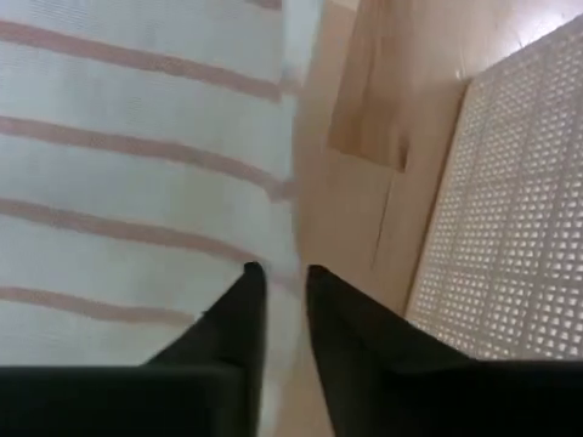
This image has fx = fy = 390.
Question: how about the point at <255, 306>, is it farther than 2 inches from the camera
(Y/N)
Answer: Y

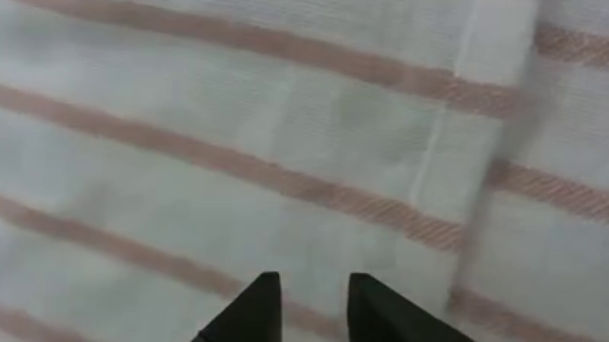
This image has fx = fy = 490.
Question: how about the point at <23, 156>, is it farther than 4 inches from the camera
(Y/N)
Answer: Y

